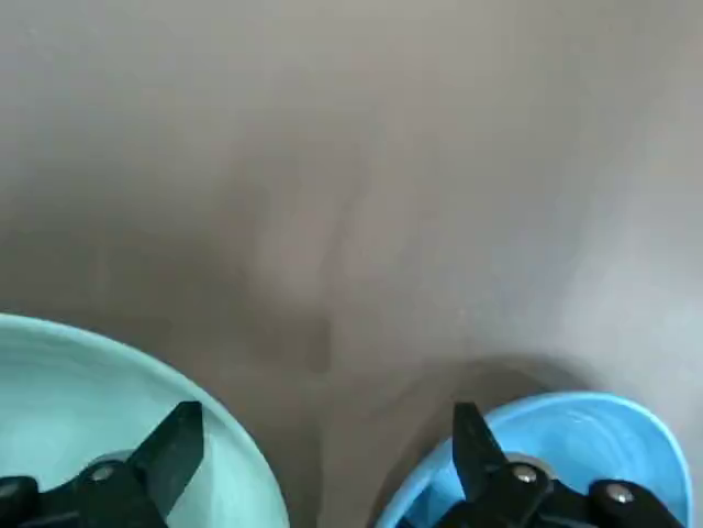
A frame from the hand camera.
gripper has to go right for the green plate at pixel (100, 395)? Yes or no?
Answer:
no
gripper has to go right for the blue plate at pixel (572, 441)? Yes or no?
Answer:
yes
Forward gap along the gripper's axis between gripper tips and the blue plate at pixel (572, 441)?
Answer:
Approx. 0.042 meters.
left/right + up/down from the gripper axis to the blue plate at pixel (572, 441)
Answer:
Right: 0.112 meters, down: 0.036 meters.
